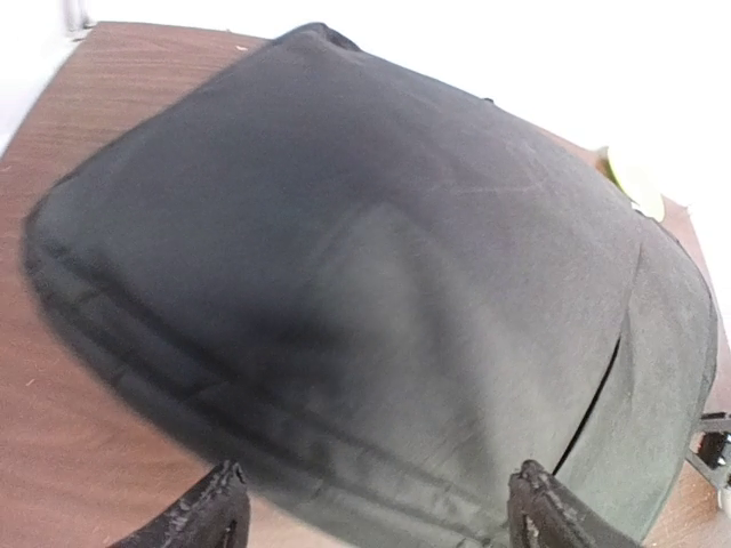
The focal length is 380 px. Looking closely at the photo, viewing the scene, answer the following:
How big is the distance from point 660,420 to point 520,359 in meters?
0.121

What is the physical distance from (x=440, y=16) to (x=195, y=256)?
42.6cm

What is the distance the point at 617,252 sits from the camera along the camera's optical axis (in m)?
0.193

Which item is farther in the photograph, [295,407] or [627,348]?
[627,348]

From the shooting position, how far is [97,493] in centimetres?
17.6

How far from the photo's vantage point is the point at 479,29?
1.300 feet

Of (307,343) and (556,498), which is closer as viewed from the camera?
(556,498)

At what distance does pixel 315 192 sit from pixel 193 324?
72mm

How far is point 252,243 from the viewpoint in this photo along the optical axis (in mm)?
144

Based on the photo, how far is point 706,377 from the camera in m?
0.200

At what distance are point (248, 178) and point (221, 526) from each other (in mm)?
128

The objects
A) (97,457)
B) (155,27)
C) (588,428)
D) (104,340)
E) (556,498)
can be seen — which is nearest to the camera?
(556,498)

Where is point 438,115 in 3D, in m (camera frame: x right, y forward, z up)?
(0.033, 0.186, 0.088)

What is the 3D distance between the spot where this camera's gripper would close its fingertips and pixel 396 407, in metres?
0.050

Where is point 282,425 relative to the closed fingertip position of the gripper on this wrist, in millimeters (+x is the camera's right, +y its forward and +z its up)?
(-36, 42, 1)

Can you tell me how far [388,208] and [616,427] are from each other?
16.5 cm

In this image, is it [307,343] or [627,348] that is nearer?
[307,343]

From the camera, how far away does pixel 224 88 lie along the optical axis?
0.548ft

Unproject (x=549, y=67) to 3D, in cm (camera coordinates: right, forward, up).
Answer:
(24.3, 43.8, 30.2)

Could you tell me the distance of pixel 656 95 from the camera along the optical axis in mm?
445

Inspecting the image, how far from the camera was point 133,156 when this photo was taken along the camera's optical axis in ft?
0.480

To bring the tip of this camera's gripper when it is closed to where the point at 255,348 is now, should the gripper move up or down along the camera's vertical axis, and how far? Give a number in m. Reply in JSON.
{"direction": "up", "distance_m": 0.029}

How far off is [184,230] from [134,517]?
0.619 ft

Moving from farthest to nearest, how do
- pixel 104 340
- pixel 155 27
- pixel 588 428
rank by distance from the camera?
pixel 155 27 > pixel 588 428 > pixel 104 340

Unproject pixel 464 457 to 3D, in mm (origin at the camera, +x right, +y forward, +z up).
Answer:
(37, 145, -71)

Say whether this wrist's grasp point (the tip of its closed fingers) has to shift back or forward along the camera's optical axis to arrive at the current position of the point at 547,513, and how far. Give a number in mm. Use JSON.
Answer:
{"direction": "back", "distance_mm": 23}

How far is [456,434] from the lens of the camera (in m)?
0.146
